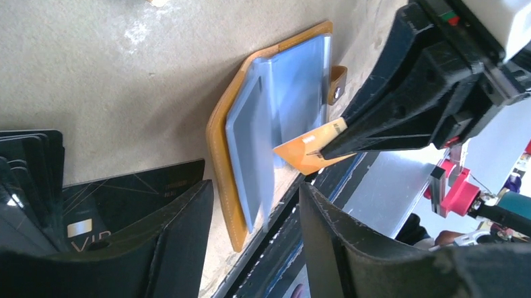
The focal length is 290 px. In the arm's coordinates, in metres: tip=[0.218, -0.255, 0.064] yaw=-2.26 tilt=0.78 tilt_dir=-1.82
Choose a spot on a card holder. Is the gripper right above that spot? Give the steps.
Card holder: at (217, 140)
Where the gripper would land: (227, 165)
Gap right in the image ≈ -0.005 m
Gap up in the image ≈ 0.019 m
Image right, in the arm's axes = (cos(yaw), sin(yaw)) = (cos(-2.26), sin(-2.26)) = (-0.636, -0.772)
Image up, in the arm's axes = (-sin(yaw), cos(yaw)) = (0.772, -0.636)
Move = gap right * image right + gap up * image up = -0.005 * (-0.636, -0.772) + 0.019 * (0.772, -0.636) = (0.018, -0.008) m
New position = tip + move = (0.218, -0.255) + (0.018, -0.008) = (0.236, -0.263) m
Length of the move = sqrt(0.018^2 + (-0.008)^2) = 0.01970 m
Lined up (within 0.02 m)? 0.01970 < 0.02, so yes
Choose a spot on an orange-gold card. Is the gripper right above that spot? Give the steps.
Orange-gold card: at (298, 151)
Where the gripper would land: (227, 165)
Gap right in the image ≈ 0.067 m
Gap up in the image ≈ -0.024 m (measured parallel to the ground, though from here the point appears above the landing spot)
Image right, in the arm's axes = (cos(yaw), sin(yaw)) = (cos(-2.26), sin(-2.26)) = (-0.636, -0.772)
Image up, in the arm's axes = (-sin(yaw), cos(yaw)) = (0.772, -0.636)
Move = gap right * image right + gap up * image up = 0.067 * (-0.636, -0.772) + (-0.024) * (0.772, -0.636) = (-0.061, -0.036) m
New position = tip + move = (0.218, -0.255) + (-0.061, -0.036) = (0.157, -0.291) m
Length of the move = sqrt((-0.061)^2 + (-0.036)^2) = 0.071 m
Lined up (within 0.02 m)? 0.071 >= 0.02, so no
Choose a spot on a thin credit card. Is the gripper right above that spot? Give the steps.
Thin credit card: at (108, 203)
Where the gripper would land: (227, 165)
Gap right in the image ≈ -0.059 m
Gap up in the image ≈ -0.016 m
Image right, in the arm's axes = (cos(yaw), sin(yaw)) = (cos(-2.26), sin(-2.26)) = (-0.636, -0.772)
Image up, in the arm's axes = (-sin(yaw), cos(yaw)) = (0.772, -0.636)
Move = gap right * image right + gap up * image up = -0.059 * (-0.636, -0.772) + (-0.016) * (0.772, -0.636) = (0.025, 0.056) m
New position = tip + move = (0.218, -0.255) + (0.025, 0.056) = (0.243, -0.199) m
Length of the move = sqrt(0.025^2 + 0.056^2) = 0.061 m
Lined up (within 0.02 m)? 0.061 >= 0.02, so no
